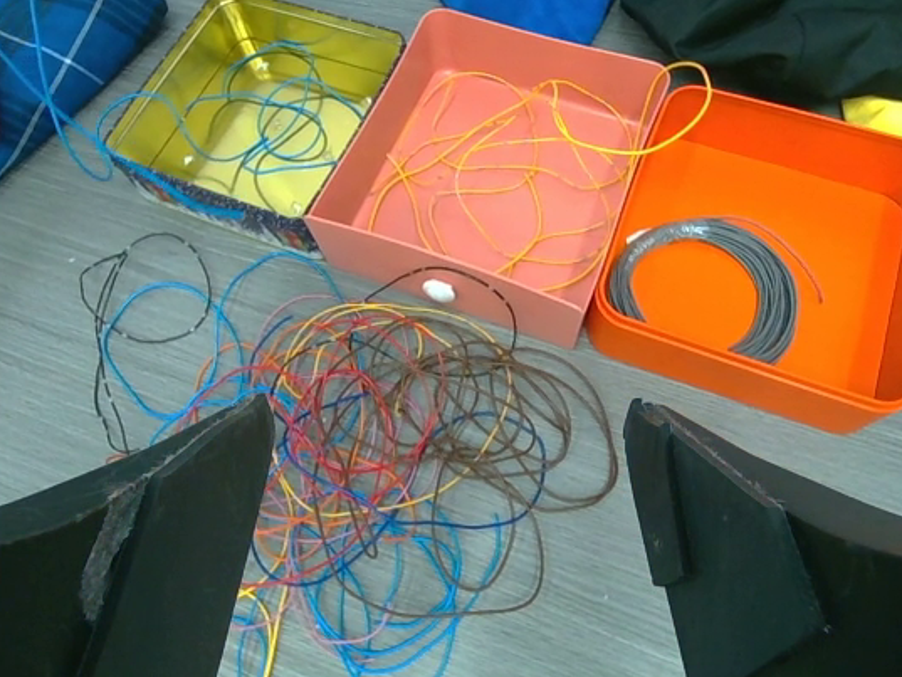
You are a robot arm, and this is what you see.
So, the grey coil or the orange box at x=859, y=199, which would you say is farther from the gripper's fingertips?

The orange box

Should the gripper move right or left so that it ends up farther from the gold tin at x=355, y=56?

Right

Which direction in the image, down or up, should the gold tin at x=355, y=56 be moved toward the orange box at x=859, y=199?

Down

